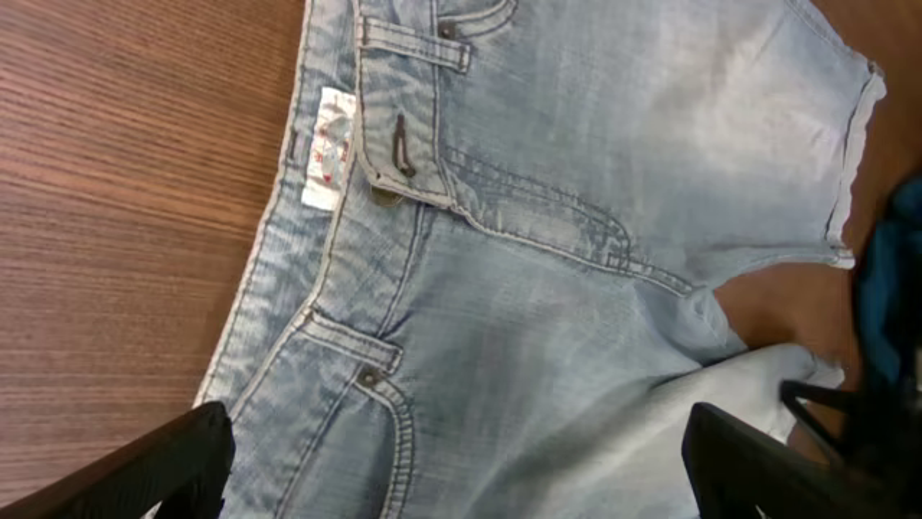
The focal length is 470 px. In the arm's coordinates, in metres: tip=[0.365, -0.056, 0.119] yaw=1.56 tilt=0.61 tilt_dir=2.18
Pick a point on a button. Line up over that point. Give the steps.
Button: pixel (385, 199)
Going straight down, the gripper lands at: (315, 306)
Gap right in the picture ≈ 0.033 m
Gap up in the picture ≈ 0.046 m
Picture right, in the arm's axes = (cos(yaw), sin(yaw)) = (cos(1.56), sin(1.56)) = (0.011, 1.000)
Picture up, in the arm's axes = (-sin(yaw), cos(yaw)) = (-1.000, 0.011)
Move = gap right × picture right + gap up × picture up = 0.033 × (0.011, 1.000) + 0.046 × (-1.000, 0.011) = (-0.046, 0.034) m
New position = tip + move = (0.365, -0.056) + (-0.046, 0.034) = (0.319, -0.022) m
Distance to move = √((-0.046)² + 0.034²) = 0.057 m
Lined up to begin with (within 0.02 m)? 0.057 ≥ 0.02, so no
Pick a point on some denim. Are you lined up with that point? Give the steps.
Denim: pixel (479, 343)
Going straight down, the gripper lands at: (315, 306)
Gap right in the picture ≈ 0.088 m
Gap up in the picture ≈ -0.030 m
Picture right, in the arm's axes = (cos(yaw), sin(yaw)) = (cos(1.56), sin(1.56)) = (0.011, 1.000)
Picture up, in the arm's axes = (-sin(yaw), cos(yaw)) = (-1.000, 0.011)
Move = gap right × picture right + gap up × picture up = 0.088 × (0.011, 1.000) + (-0.030) × (-1.000, 0.011) = (0.031, 0.088) m
New position = tip + move = (0.365, -0.056) + (0.031, 0.088) = (0.396, 0.032) m
Distance to move = √(0.031² + 0.088²) = 0.093 m
Lined up (within 0.02 m)? 0.093 ≥ 0.02, so no
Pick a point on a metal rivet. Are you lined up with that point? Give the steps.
Metal rivet: pixel (369, 376)
Going straight down, the gripper lands at: (315, 306)
Gap right in the picture ≈ 0.025 m
Gap up in the picture ≈ -0.038 m
Picture right, in the arm's axes = (cos(yaw), sin(yaw)) = (cos(1.56), sin(1.56)) = (0.011, 1.000)
Picture up, in the arm's axes = (-sin(yaw), cos(yaw)) = (-1.000, 0.011)
Move = gap right × picture right + gap up × picture up = 0.025 × (0.011, 1.000) + (-0.038) × (-1.000, 0.011) = (0.038, 0.025) m
New position = tip + move = (0.365, -0.056) + (0.038, 0.025) = (0.403, -0.031) m
Distance to move = √(0.038² + 0.025²) = 0.045 m
Lined up (within 0.02 m)? 0.045 ≥ 0.02, so no
